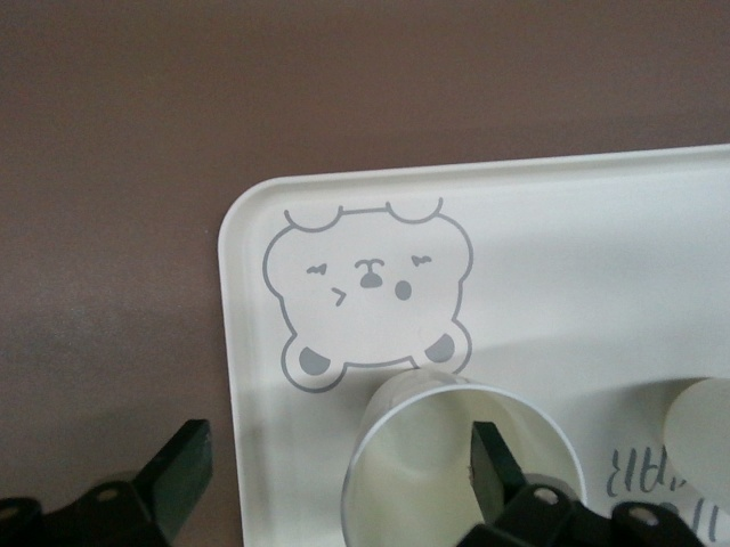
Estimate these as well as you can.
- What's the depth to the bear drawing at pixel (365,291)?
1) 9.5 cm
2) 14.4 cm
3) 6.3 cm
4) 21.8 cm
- 4
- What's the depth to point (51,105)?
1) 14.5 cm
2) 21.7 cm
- 2
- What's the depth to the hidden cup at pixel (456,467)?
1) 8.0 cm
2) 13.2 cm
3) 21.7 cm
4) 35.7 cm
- 3
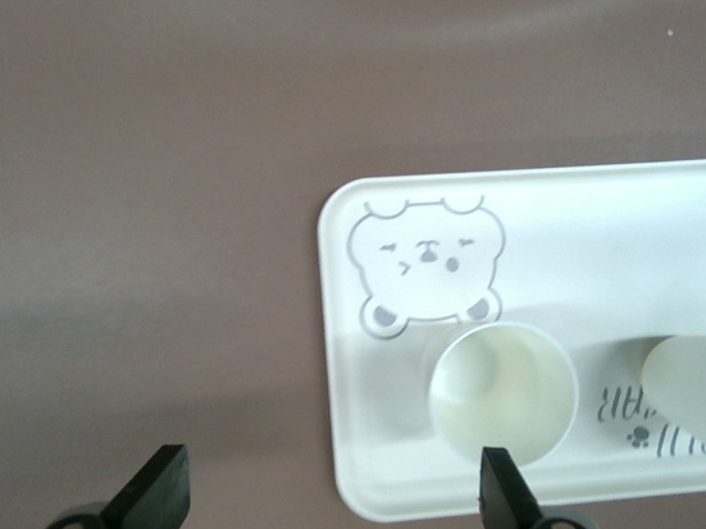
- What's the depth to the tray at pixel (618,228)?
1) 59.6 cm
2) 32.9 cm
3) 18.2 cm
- 2
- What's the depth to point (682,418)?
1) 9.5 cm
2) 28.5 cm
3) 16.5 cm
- 2
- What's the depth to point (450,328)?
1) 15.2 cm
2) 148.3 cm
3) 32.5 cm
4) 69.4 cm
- 3
